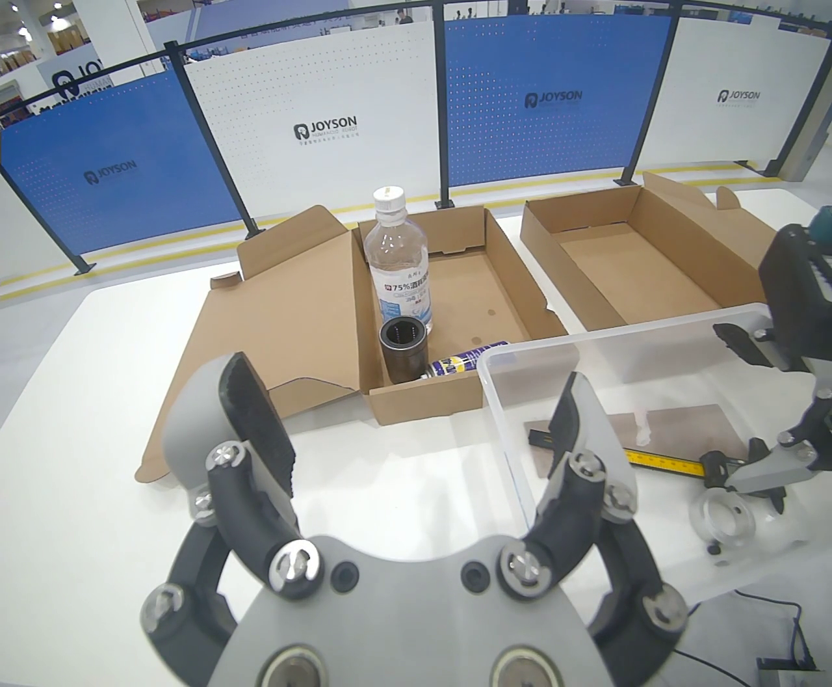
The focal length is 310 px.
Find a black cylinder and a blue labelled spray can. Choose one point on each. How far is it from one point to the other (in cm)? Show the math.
Black cylinder: pixel (403, 350), depth ≈ 31.7 cm
Blue labelled spray can: pixel (461, 361), depth ≈ 33.1 cm
Gap in the image plane ≈ 6.2 cm
Depth gap = 33.1 - 31.7 = 1.4 cm
Total distance = √(gap in the image plane² + depth gap²) = √(6.2² + 1.4²) = 6.4 cm
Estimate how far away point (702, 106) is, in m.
1.964
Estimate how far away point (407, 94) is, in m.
1.850
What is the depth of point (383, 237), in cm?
30.9
